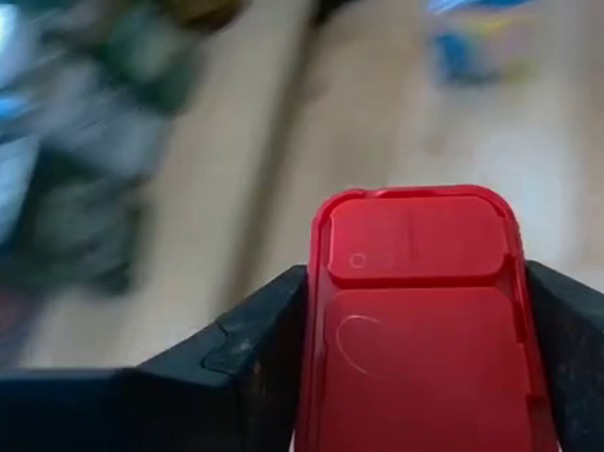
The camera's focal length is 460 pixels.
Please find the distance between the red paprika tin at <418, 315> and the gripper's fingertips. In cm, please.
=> about 2.3 cm
